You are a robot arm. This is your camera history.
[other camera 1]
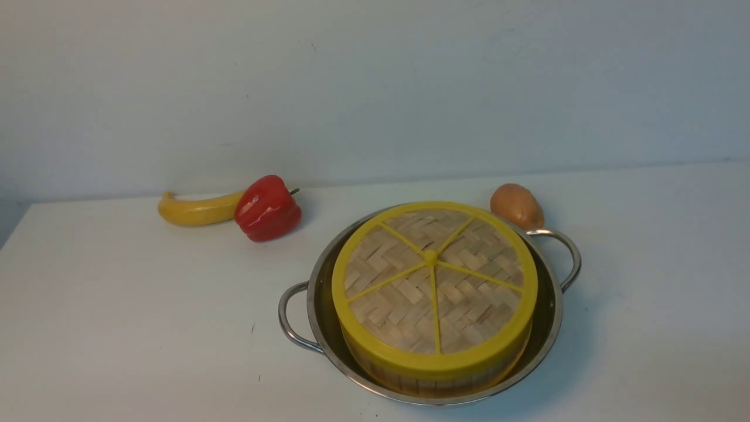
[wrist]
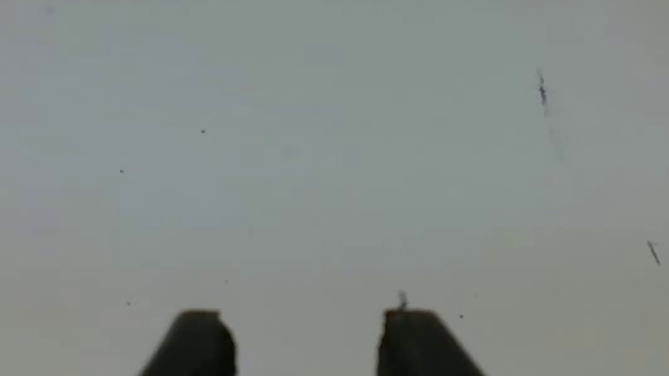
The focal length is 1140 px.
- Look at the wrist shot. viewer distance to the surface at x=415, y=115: 35.3 centimetres
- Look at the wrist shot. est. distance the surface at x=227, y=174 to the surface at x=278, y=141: 2.0 centimetres
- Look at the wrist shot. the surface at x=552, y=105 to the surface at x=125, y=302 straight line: 14.8 centimetres
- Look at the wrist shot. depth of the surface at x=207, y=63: 36.4 centimetres
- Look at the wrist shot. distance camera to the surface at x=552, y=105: 35.9 centimetres
